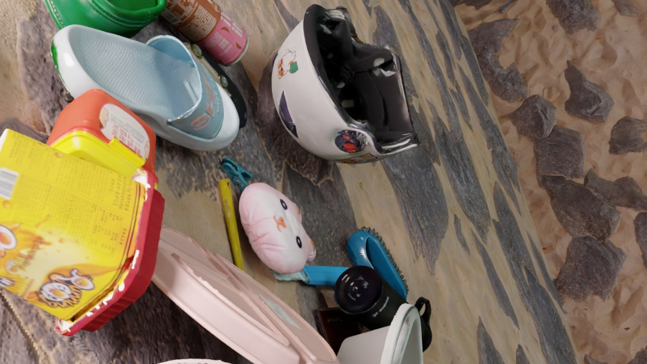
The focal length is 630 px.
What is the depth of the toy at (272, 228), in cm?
79.8
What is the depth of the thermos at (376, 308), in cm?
91.8
